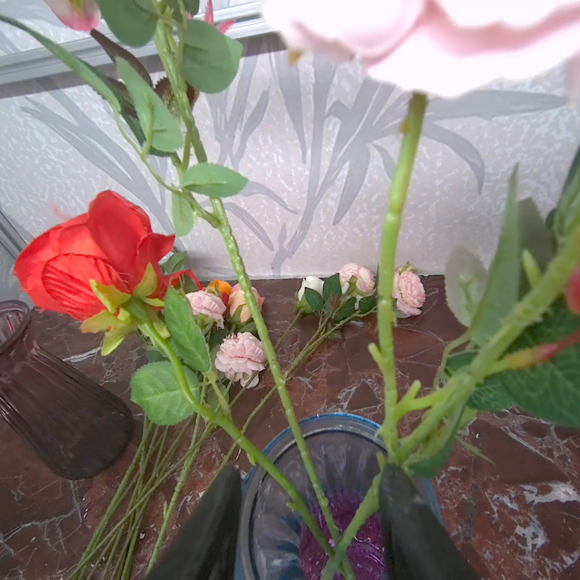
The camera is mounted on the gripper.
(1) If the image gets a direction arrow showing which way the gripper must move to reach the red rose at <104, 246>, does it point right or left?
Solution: left
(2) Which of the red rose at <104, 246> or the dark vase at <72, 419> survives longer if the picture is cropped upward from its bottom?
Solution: the red rose
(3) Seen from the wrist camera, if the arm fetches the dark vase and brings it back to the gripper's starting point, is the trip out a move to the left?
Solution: yes
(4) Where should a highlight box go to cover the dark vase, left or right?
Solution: left
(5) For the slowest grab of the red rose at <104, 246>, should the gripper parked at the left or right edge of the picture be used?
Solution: right
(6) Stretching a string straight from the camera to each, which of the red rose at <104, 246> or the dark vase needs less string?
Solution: the red rose
